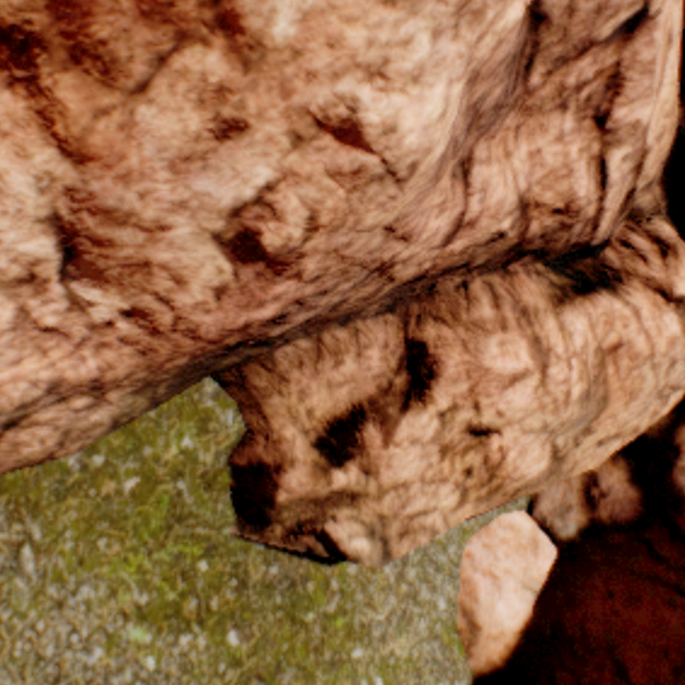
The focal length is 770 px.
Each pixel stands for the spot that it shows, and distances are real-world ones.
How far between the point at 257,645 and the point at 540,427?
194cm

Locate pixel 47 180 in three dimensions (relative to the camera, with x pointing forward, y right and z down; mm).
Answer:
(3053, -1124, -635)

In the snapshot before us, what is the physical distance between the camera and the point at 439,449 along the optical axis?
4.25 m

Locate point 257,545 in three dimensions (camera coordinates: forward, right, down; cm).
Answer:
(430, -44, 108)

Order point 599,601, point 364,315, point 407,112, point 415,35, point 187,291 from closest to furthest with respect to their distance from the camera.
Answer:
point 415,35, point 407,112, point 187,291, point 364,315, point 599,601

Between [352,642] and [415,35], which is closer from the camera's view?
[415,35]

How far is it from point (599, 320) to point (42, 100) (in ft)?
10.4

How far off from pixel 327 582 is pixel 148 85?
2.84 metres

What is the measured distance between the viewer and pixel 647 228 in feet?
15.4

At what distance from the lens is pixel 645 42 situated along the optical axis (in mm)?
3549

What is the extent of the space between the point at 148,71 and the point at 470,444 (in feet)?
8.54

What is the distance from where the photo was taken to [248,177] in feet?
9.86

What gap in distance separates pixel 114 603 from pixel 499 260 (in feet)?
8.99

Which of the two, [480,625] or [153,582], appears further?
[480,625]

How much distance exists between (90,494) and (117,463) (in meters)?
0.20

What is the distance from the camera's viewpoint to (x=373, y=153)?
9.66 ft

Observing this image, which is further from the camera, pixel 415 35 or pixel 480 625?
pixel 480 625

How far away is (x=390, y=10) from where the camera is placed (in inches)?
102

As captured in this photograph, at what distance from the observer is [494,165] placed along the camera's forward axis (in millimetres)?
3705

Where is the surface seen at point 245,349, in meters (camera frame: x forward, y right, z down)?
(4.02, -0.48, 0.02)

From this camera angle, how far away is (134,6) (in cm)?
259

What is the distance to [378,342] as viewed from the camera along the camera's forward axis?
420cm

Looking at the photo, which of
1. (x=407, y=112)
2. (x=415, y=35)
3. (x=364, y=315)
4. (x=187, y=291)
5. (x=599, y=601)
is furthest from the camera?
(x=599, y=601)
